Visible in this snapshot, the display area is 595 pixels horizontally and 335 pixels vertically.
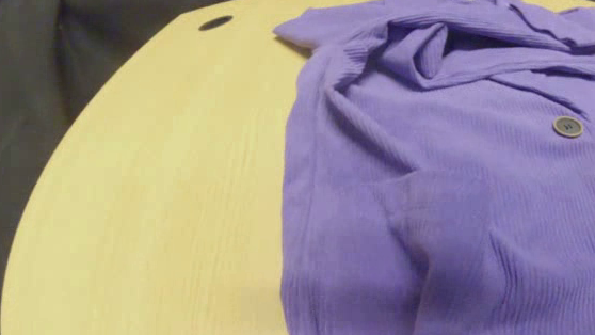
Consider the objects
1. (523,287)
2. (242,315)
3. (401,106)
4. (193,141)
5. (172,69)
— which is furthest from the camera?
(172,69)

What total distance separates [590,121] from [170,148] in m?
0.348

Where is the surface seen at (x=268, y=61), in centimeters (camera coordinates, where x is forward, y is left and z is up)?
(36.0, 4.0, 13.0)

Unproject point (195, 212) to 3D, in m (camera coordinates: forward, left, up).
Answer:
(0.229, 0.072, -0.032)

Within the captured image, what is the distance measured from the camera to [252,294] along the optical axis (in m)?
0.174

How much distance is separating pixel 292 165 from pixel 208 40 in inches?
14.09

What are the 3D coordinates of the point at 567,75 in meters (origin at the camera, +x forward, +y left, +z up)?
(0.232, -0.233, 0.112)

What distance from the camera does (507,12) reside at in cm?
32.1

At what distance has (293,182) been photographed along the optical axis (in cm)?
21.3

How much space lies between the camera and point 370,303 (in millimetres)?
148

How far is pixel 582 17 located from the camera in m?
0.283

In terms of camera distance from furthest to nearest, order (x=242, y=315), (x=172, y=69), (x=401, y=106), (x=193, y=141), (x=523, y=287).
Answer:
(x=172, y=69), (x=193, y=141), (x=401, y=106), (x=242, y=315), (x=523, y=287)

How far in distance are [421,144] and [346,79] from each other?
8.7 centimetres

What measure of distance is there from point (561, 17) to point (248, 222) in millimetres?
411

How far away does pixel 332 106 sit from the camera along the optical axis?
239 mm

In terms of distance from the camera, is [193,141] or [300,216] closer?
[300,216]

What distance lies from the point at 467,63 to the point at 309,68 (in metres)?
0.133

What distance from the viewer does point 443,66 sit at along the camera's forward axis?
10.14 inches

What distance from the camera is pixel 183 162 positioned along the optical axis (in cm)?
27.2

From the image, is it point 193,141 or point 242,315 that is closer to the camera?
point 242,315

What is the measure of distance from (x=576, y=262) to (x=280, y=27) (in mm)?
402

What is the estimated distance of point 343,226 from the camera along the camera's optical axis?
0.179 m

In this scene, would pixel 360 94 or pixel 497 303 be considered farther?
pixel 360 94
